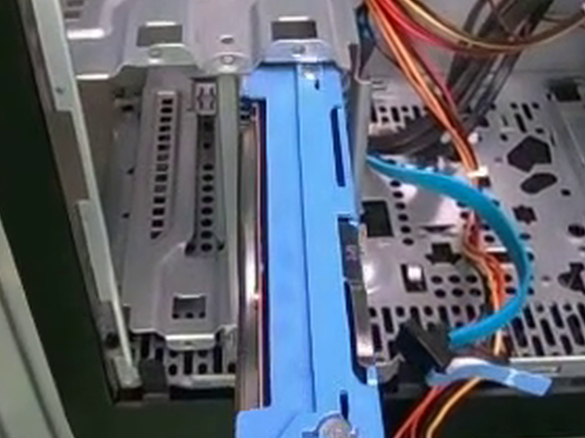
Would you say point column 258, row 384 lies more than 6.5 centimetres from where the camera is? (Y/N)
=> Y
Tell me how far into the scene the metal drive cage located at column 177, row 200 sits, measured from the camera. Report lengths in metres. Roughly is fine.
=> approx. 0.34 metres
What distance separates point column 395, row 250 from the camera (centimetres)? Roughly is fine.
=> approx. 35 centimetres
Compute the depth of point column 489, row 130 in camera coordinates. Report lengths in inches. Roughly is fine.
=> approx. 16 inches
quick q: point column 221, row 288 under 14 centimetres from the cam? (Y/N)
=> N
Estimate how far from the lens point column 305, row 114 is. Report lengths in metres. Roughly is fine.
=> approx. 0.19 metres
